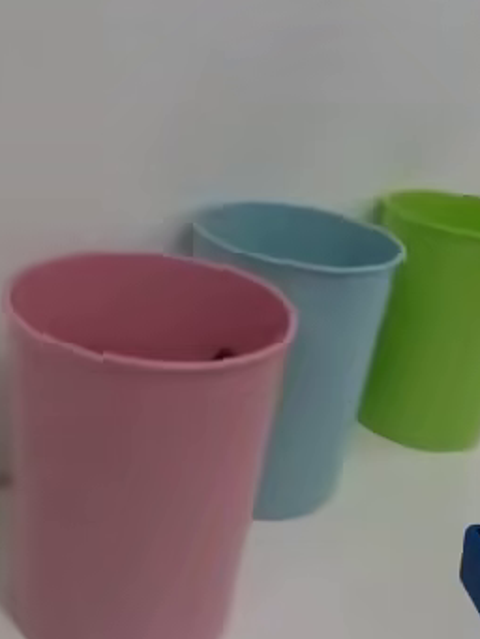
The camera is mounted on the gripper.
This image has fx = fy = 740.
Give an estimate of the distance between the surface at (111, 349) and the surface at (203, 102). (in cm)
21.1 cm.
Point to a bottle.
Not visible.
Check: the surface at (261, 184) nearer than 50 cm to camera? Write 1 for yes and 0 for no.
0
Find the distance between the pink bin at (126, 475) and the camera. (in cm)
37.4 cm.
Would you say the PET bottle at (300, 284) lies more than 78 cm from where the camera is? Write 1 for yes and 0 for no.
Not in this picture.
